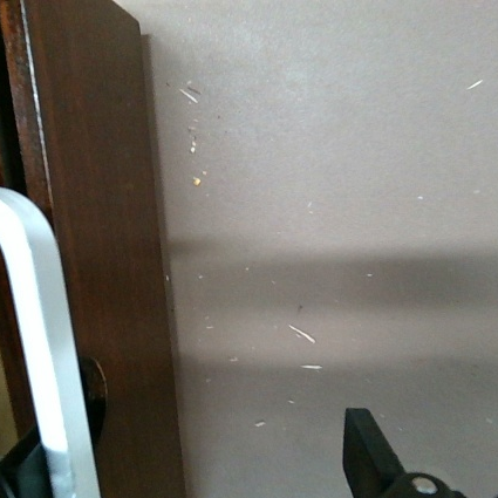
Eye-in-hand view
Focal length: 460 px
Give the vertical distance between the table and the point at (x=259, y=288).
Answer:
0.0 in
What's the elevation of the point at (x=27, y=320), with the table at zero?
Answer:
6.0 in
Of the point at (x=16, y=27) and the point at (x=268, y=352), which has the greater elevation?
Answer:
The point at (x=16, y=27)
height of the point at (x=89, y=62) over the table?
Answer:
2.8 in
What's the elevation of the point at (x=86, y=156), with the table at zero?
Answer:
3.3 in
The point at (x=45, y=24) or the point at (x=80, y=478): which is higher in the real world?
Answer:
The point at (x=80, y=478)
